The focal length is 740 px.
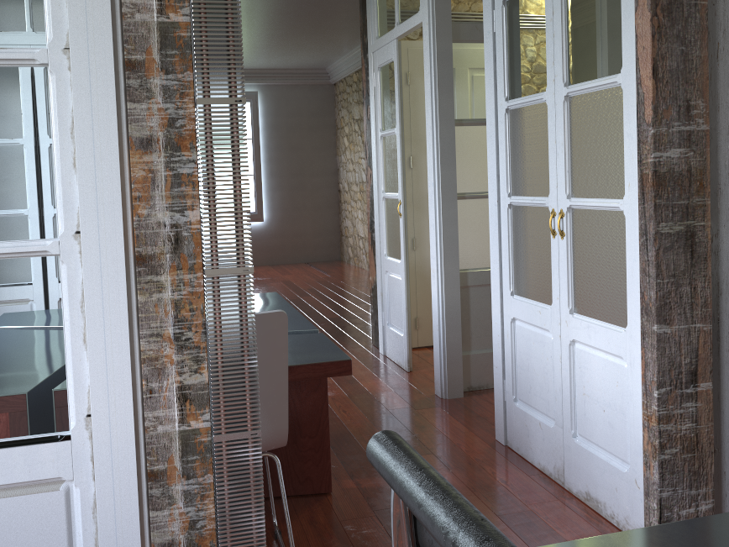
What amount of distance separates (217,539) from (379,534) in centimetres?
102

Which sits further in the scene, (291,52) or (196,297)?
(291,52)

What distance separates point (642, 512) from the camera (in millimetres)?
2614

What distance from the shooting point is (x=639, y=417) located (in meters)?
2.57

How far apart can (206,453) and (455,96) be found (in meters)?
3.02

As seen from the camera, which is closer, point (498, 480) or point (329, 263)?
point (498, 480)

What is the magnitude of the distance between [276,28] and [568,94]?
19.5 feet

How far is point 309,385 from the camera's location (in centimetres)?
307

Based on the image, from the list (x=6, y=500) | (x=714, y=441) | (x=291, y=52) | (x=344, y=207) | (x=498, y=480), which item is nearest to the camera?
(x=6, y=500)

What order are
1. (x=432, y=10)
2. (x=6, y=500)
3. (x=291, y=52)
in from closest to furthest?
(x=6, y=500) → (x=432, y=10) → (x=291, y=52)

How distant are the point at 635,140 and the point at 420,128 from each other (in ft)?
10.2

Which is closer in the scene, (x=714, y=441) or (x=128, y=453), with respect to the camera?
(x=128, y=453)

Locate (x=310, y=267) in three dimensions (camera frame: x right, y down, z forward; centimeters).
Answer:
(-80, -9, 1102)

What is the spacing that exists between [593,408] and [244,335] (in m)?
1.63

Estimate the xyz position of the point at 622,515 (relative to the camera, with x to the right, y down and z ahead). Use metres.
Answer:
(0.92, 0.86, 2.73)

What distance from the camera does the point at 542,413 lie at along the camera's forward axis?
327cm

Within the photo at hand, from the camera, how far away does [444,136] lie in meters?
4.19

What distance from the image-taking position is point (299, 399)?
10.1 feet

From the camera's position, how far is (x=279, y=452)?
310 centimetres

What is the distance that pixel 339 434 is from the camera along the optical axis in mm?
3841

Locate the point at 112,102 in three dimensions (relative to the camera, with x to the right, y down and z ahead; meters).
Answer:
(-0.58, -0.39, 1.67)

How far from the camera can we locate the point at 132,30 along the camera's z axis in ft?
5.42

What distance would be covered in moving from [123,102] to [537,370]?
2.20 m
